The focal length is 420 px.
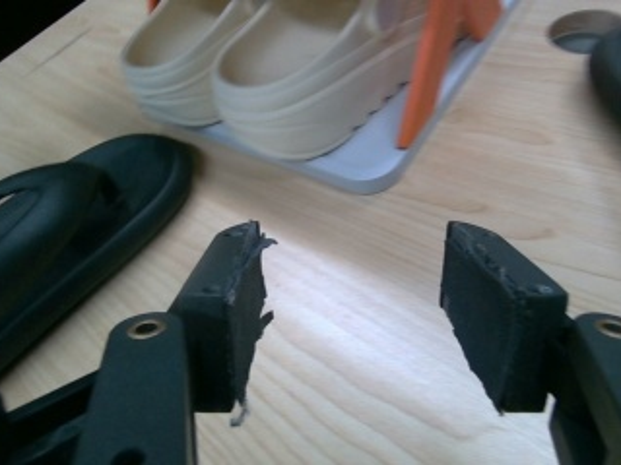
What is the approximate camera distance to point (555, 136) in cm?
23.5

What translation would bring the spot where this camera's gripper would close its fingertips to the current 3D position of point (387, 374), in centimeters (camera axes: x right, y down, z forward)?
(2.3, 5.7, 7.4)

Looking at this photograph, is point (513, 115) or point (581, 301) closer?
point (581, 301)

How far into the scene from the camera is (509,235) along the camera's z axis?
208 millimetres

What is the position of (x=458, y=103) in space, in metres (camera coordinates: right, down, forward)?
(0.095, -0.083, 0.268)

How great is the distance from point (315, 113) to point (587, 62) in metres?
0.176

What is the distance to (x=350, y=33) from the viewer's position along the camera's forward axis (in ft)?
0.742

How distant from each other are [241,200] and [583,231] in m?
0.190

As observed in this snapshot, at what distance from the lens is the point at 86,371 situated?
8.97 inches

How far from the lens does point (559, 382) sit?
0.070 metres

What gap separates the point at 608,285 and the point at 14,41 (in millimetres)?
683

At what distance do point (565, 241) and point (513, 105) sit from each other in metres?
0.100

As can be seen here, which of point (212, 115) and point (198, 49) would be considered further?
point (212, 115)

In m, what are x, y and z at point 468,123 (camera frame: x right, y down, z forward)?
(0.098, -0.068, 0.257)

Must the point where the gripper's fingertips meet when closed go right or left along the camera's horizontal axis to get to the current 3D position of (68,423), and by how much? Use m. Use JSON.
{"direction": "left", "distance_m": 0.047}

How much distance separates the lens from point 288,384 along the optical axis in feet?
0.642

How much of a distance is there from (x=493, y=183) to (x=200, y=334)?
20.1 cm

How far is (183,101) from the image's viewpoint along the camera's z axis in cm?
27.9

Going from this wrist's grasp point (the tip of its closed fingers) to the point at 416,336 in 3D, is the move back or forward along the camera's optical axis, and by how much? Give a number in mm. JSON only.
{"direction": "forward", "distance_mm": 81}

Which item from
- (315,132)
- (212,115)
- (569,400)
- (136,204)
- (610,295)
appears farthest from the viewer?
(212,115)

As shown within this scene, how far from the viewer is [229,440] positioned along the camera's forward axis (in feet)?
0.617

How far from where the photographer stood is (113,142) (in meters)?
0.306

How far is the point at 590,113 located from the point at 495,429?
186 millimetres

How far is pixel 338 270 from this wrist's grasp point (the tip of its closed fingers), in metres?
0.111

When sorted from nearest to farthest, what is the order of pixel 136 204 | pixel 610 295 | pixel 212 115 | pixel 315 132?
pixel 610 295 → pixel 315 132 → pixel 136 204 → pixel 212 115

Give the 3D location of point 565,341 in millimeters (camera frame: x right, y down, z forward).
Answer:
(44, 19, 71)

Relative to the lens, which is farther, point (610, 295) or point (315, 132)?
point (315, 132)
